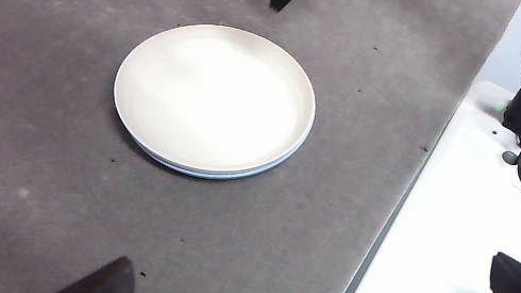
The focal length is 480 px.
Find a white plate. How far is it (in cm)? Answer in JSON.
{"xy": [213, 98], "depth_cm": 52.8}
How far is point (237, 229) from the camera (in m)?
0.456
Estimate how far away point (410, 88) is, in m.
0.601
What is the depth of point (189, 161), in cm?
47.8
